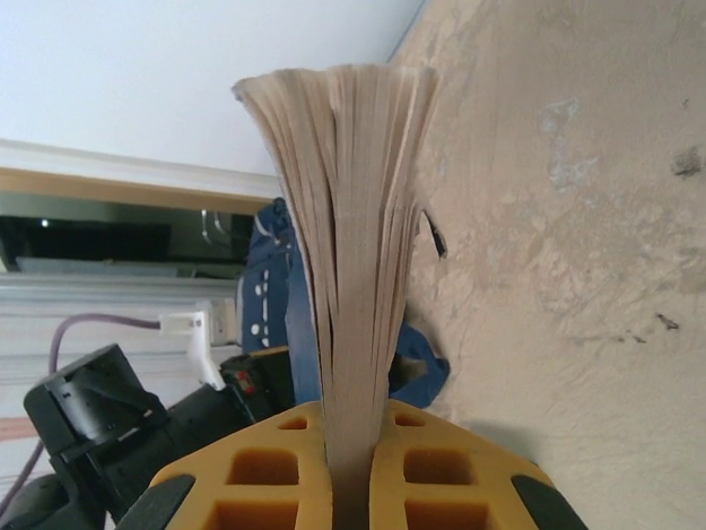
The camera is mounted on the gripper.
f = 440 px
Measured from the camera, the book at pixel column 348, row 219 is 6.4 centimetres away.
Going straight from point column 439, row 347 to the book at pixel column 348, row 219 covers 31.4 centimetres.
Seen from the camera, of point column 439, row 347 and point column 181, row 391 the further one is point column 181, row 391.
